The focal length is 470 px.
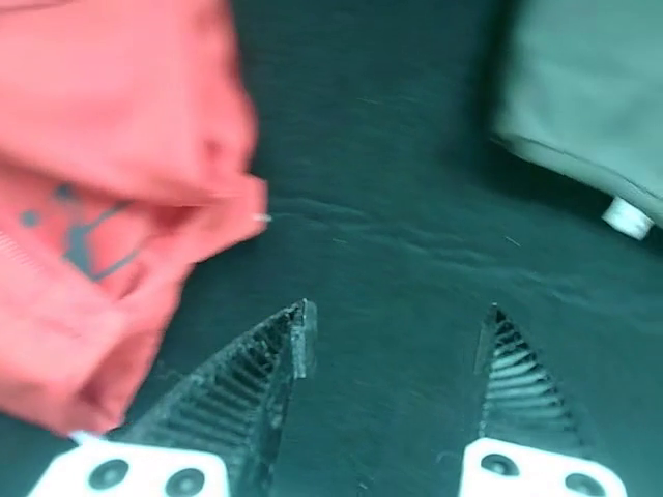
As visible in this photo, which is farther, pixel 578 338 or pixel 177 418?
pixel 578 338

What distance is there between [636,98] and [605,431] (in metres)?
0.167

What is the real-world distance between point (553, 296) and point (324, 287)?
4.57 inches

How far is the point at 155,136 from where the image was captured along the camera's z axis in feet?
0.585

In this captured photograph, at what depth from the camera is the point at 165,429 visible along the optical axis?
0.085 m

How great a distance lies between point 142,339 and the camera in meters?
0.211

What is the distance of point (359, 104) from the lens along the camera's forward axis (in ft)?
0.742

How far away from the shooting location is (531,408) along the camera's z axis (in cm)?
9.1

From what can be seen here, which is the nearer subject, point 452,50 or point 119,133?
point 119,133

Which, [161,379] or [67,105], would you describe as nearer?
[67,105]

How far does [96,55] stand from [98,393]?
14.3 cm

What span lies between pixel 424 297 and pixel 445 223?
3.9 centimetres

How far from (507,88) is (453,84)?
0.099 feet

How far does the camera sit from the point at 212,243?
0.695ft

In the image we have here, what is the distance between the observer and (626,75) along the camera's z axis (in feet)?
0.652

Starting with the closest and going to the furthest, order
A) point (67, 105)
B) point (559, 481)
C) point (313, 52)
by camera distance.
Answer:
point (559, 481)
point (67, 105)
point (313, 52)

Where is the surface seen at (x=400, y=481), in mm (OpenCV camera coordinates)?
(38, 122, 241)

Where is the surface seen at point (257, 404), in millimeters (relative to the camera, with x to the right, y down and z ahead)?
(-14, 32, 94)

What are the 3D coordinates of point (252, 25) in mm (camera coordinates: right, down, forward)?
(-34, -102, 221)

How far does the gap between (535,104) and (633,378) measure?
6.14 inches

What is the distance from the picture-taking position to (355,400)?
0.777 ft

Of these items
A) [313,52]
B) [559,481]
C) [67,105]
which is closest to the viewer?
[559,481]

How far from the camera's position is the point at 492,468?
3.02 inches
